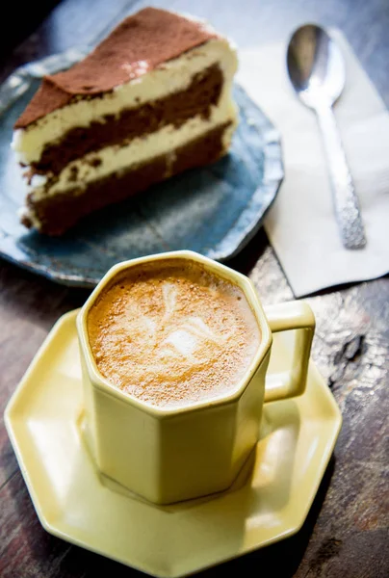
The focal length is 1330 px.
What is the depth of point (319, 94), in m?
0.93
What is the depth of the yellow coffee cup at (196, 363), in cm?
69.4
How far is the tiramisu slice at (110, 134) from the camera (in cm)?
87.7
